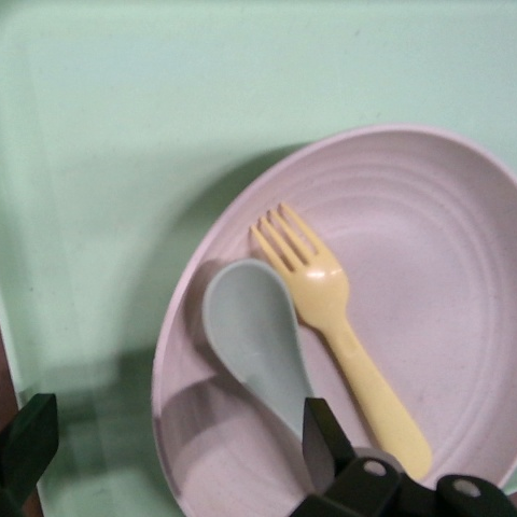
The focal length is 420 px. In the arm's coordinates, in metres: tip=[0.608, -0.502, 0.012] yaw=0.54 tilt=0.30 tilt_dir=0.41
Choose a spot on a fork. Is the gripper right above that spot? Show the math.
Fork: pixel (315, 277)
Where the gripper would land: (180, 420)
Offset right in the image ≈ 0.056 m
Offset up in the image ≈ 0.054 m
Image right, in the arm's axes = (cos(yaw), sin(yaw)) = (cos(0.54), sin(0.54)) = (0.858, 0.514)
Image up, in the arm's axes = (-sin(yaw), cos(yaw)) = (-0.514, 0.858)
Move = offset right * image right + offset up * image up = 0.056 * (0.858, 0.514) + 0.054 * (-0.514, 0.858) = (0.020, 0.075) m
New position = tip + move = (0.608, -0.502) + (0.020, 0.075) = (0.628, -0.427) m
Distance to move = sqrt(0.020^2 + 0.075^2) = 0.078 m
Lined up (within 0.02 m)? 0.078 >= 0.02, so no
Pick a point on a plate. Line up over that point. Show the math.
Plate: pixel (434, 231)
Where the gripper would land: (180, 420)
Offset right in the image ≈ 0.127 m
Offset up in the image ≈ 0.070 m
Image right, in the arm's axes = (cos(yaw), sin(yaw)) = (cos(0.54), sin(0.54)) = (0.858, 0.514)
Image up, in the arm's axes = (-sin(yaw), cos(yaw)) = (-0.514, 0.858)
Move = offset right * image right + offset up * image up = 0.127 * (0.858, 0.514) + 0.070 * (-0.514, 0.858) = (0.073, 0.125) m
New position = tip + move = (0.608, -0.502) + (0.073, 0.125) = (0.681, -0.377) m
Distance to move = sqrt(0.073^2 + 0.125^2) = 0.145 m
Lined up before moving (within 0.02 m)? 0.145 >= 0.02, so no
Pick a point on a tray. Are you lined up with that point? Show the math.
Tray: pixel (113, 121)
Where the gripper would land: (180, 420)
Offset right in the image ≈ -0.019 m
Offset up in the image ≈ 0.115 m
Image right, in the arm's axes = (cos(yaw), sin(yaw)) = (cos(0.54), sin(0.54)) = (0.858, 0.514)
Image up, in the arm's axes = (-sin(yaw), cos(yaw)) = (-0.514, 0.858)
Move = offset right * image right + offset up * image up = -0.019 * (0.858, 0.514) + 0.115 * (-0.514, 0.858) = (-0.075, 0.089) m
New position = tip + move = (0.608, -0.502) + (-0.075, 0.089) = (0.533, -0.413) m
Distance to move = sqrt((-0.075)^2 + 0.089^2) = 0.116 m
Lined up (within 0.02 m)? 0.116 >= 0.02, so no
